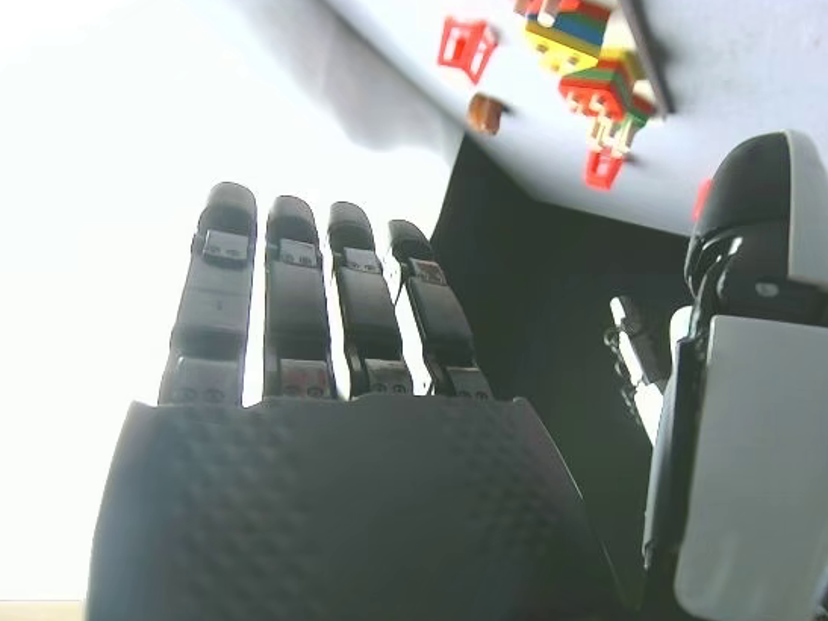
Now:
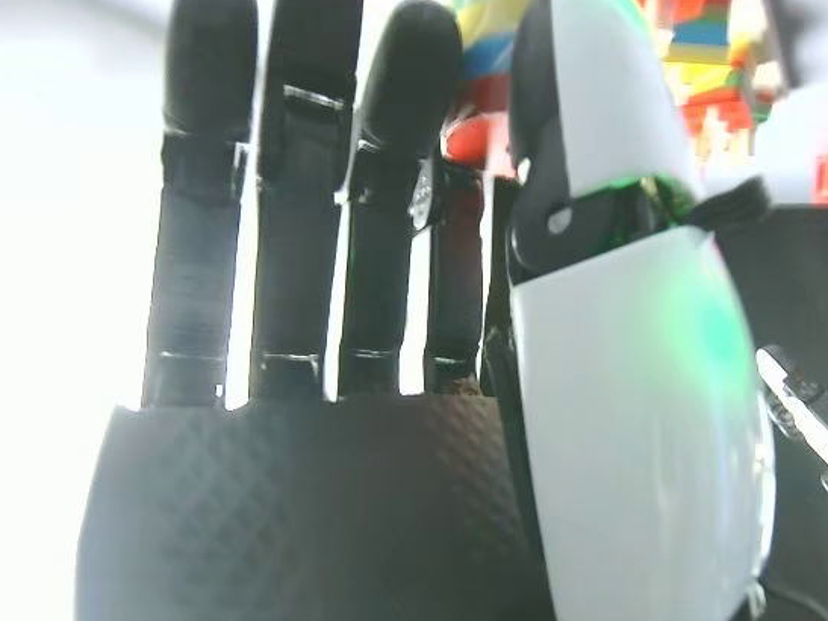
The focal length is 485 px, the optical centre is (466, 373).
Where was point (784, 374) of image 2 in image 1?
[623, 316]
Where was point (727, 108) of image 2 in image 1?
[604, 96]
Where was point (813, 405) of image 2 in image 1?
[633, 339]
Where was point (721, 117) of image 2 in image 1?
[601, 101]
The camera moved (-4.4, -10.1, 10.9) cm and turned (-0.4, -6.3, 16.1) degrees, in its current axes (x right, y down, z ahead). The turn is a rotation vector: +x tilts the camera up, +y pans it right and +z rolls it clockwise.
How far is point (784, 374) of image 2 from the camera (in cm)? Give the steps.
In image 1: (623, 316)
Lens distortion: too large to triangulate
Estimated depth ≈ 31.5 cm
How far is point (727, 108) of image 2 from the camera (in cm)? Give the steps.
In image 1: (604, 96)
Lens distortion: too large to triangulate
Estimated depth ≈ 20.8 cm
